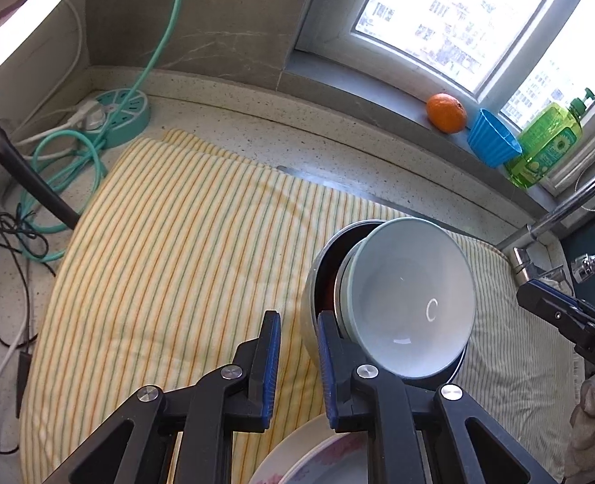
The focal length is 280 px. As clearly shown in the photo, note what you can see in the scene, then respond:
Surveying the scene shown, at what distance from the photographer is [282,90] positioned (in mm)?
373

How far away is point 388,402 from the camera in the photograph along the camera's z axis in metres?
0.060

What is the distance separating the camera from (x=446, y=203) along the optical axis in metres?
0.446

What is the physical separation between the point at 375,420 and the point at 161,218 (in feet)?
0.804

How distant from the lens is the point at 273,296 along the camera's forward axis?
0.773ft

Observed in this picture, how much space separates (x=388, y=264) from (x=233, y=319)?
0.129m

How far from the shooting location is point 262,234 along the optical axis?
26.4cm

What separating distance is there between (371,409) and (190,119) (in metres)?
0.419

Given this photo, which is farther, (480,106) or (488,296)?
(480,106)

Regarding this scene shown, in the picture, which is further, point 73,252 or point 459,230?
point 459,230

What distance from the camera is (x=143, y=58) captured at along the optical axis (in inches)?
12.66

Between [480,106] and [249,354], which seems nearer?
[249,354]

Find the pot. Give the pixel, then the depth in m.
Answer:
[318,290], 0.170 m

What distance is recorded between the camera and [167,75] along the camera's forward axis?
13.38 inches

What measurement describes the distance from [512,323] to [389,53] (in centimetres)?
49.3

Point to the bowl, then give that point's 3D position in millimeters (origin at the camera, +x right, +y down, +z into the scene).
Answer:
[412, 299], at (82, 41, 181)

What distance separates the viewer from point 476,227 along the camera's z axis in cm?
44.6

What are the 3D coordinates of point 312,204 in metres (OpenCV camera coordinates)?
(0.017, -0.042, 0.302)

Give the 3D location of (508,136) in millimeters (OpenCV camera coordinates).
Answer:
(424, -216, 405)
